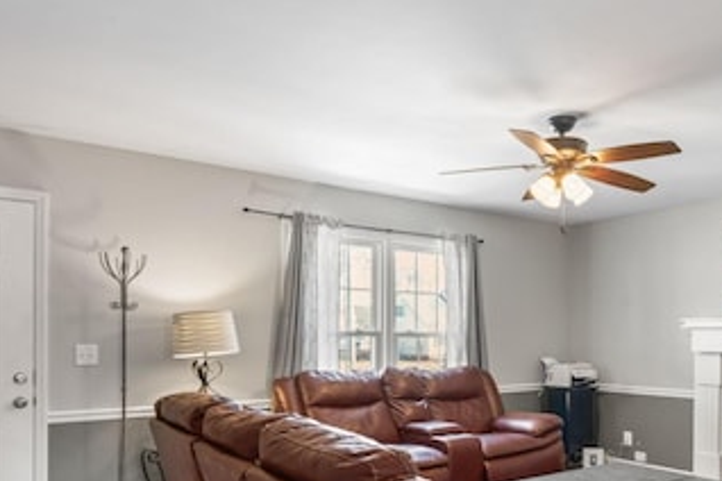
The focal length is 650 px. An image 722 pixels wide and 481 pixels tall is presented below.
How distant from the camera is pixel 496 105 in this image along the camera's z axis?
3404 mm

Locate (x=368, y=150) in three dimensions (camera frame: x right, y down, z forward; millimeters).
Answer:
(91, -549, 4357)

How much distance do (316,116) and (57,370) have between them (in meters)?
2.24

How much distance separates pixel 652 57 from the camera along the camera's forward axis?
2.74 meters

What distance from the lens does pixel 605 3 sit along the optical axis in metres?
2.37

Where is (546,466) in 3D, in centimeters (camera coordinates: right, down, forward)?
(137, 168, 453)

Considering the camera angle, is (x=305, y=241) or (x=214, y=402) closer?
(x=214, y=402)

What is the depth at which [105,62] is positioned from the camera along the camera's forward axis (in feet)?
10.9

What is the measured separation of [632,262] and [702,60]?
3378mm

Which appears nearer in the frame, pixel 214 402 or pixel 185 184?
pixel 214 402

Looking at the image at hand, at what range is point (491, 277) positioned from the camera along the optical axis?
5987 millimetres

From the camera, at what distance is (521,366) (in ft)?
19.8

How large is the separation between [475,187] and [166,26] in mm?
2779

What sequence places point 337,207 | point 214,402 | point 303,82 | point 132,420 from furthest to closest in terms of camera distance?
point 337,207 > point 132,420 > point 303,82 > point 214,402

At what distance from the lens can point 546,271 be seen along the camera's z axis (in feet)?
20.7

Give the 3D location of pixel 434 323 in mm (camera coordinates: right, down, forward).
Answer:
(663, 728, 5645)

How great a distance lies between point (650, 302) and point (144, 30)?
4.49 metres

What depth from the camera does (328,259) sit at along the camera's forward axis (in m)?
5.21

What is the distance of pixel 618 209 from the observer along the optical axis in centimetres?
568

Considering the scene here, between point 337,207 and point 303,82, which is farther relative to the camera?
point 337,207

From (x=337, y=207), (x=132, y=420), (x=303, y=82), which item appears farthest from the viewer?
(x=337, y=207)

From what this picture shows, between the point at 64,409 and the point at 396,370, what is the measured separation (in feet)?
7.09

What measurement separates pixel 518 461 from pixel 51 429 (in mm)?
2971
